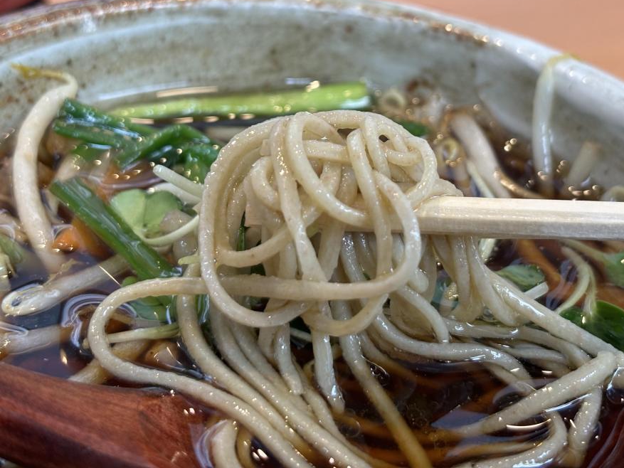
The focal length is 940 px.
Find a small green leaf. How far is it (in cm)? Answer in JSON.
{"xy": [610, 326], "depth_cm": 16.1}
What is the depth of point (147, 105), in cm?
19.6
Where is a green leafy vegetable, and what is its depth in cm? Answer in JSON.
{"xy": [255, 102], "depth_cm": 20.1}
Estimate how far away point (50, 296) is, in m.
0.157
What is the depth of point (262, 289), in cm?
14.5
